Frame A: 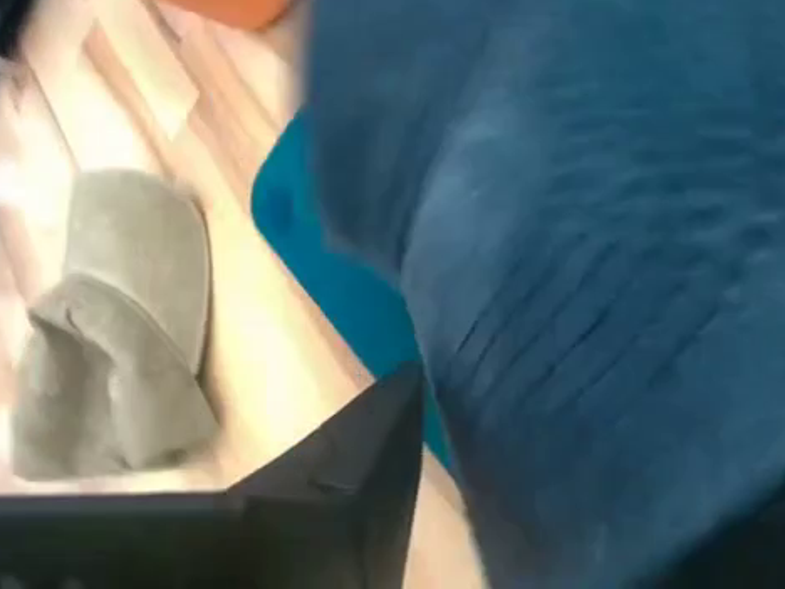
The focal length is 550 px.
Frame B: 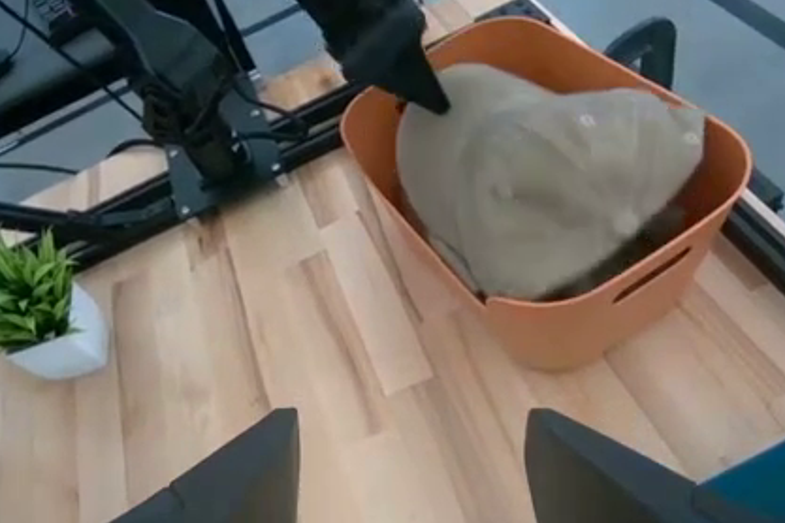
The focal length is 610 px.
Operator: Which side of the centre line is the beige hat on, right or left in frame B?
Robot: right
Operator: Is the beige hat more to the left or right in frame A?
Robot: left
